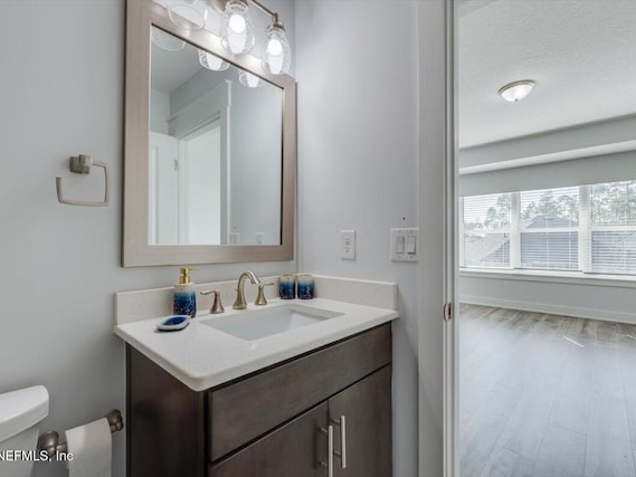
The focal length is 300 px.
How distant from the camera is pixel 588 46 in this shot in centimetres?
240

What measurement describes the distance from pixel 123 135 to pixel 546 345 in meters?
4.10

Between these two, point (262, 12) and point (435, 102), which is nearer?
point (435, 102)

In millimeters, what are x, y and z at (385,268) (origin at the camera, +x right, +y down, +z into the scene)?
(262, 119, 1200)

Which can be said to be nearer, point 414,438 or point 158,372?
point 158,372

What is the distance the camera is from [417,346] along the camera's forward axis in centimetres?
110

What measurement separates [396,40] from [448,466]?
5.10 ft

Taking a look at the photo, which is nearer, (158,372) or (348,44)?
(158,372)

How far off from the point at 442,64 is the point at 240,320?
1154mm

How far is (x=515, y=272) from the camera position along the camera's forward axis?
4998 mm

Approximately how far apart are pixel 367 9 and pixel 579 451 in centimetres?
246

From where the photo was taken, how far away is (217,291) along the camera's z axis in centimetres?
113

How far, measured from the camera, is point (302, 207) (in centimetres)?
150

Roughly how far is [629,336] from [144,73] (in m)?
5.17

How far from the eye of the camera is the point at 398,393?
1.14m

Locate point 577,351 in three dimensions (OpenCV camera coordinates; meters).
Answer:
(2.59, 1.13, 3.11)

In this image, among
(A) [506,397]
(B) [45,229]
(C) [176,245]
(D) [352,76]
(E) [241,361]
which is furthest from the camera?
(A) [506,397]

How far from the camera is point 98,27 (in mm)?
897

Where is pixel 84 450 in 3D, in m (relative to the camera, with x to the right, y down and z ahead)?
(-0.60, 0.55, 0.76)

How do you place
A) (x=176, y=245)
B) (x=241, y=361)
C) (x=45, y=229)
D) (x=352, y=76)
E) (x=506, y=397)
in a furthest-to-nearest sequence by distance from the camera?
(x=506, y=397) > (x=352, y=76) > (x=176, y=245) > (x=45, y=229) > (x=241, y=361)

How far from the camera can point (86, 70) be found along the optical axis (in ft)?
2.86

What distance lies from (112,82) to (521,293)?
5.73 m

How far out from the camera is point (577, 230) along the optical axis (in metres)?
4.60
